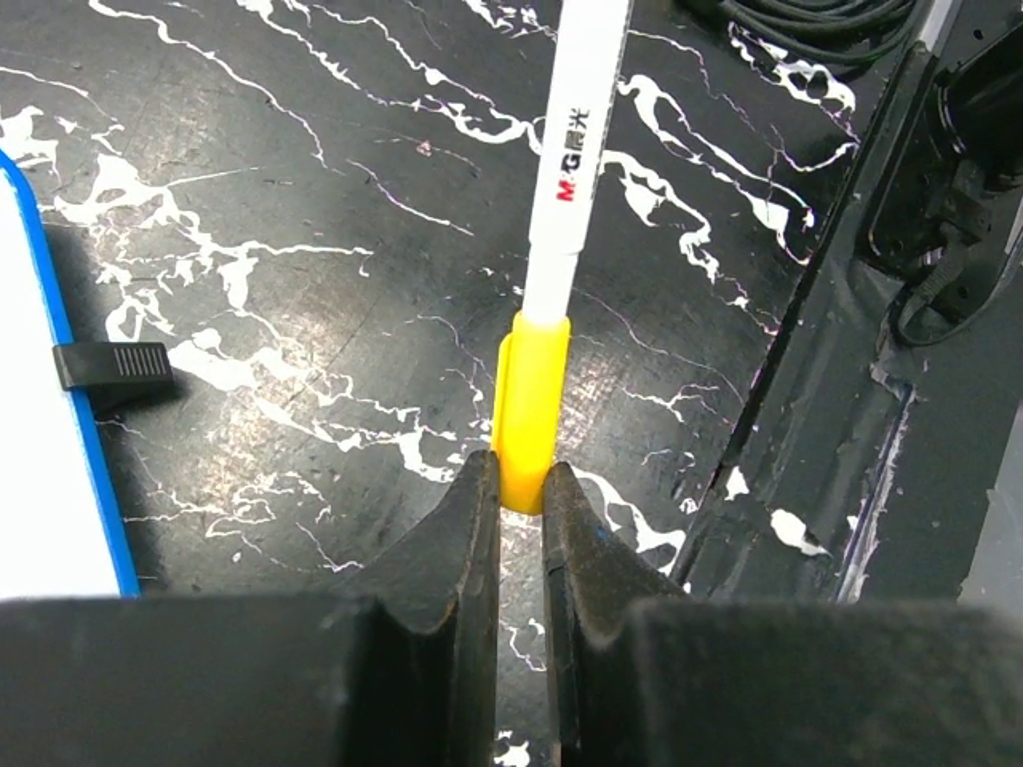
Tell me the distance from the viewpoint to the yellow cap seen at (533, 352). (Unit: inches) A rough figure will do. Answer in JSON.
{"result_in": 5}

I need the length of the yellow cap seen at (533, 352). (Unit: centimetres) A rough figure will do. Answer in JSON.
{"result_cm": 4}

